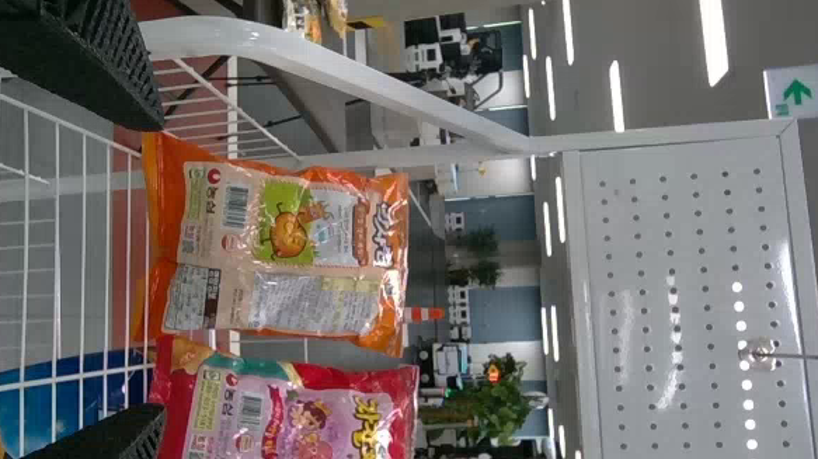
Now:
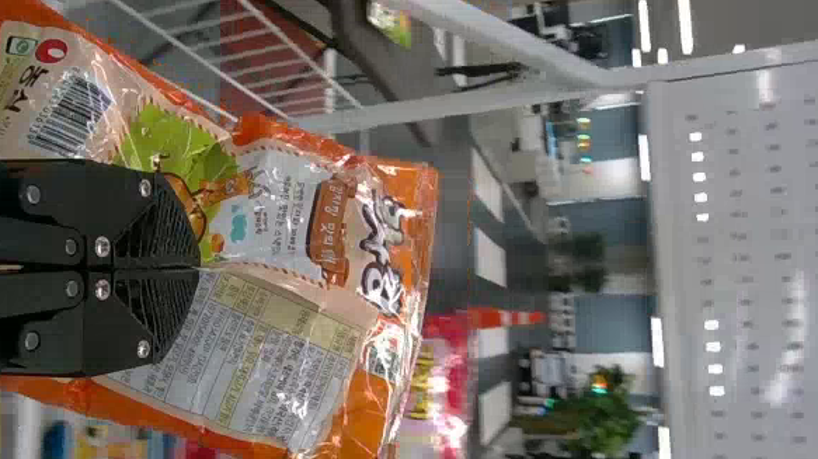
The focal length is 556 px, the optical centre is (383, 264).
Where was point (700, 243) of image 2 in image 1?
[608, 297]
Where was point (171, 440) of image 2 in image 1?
out of view
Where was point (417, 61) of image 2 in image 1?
hidden
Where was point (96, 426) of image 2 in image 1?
out of view
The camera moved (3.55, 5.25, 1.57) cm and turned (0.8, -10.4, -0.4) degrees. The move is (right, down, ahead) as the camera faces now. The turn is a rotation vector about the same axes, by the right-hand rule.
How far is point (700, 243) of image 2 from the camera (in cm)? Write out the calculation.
In image 1: (608, 297)
Lens distortion: small
Without the rotation = (608, 297) rotated by (-0.8, 10.4, 0.4) degrees = (736, 311)
Parallax in y = 311 − 243 = 68 px
Pixels from centre = 311 − 264 = 47 px
Depth = (focal length × move down − pixels from centre × move ahead) ÷ parallax = (556 × 5.25 − 47 × 1.57) ÷ 68 = (2919 − 73.79) ÷ 68 = 2845.21 ÷ 68 = 41.8 cm
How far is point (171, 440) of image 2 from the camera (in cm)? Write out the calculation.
In image 1: out of view, so can't triangulate
Estimated depth ≈ 49.4 cm
